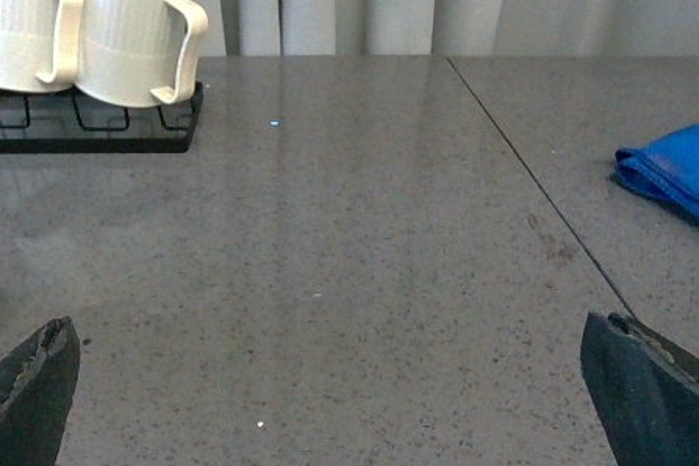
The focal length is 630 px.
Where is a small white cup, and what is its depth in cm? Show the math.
Location: (143, 27)
Edges: (83, 22), (206, 31)
Span in pixels = √((206 - 83)² + (31 - 22)²) = 123 px
Real span ≈ 8.8 cm
Distance = focal length · real span / span in pixels = 630 · 8.8 / 123 = 45.1 cm
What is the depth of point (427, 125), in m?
0.56
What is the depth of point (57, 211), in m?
0.44
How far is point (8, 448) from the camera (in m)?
0.08
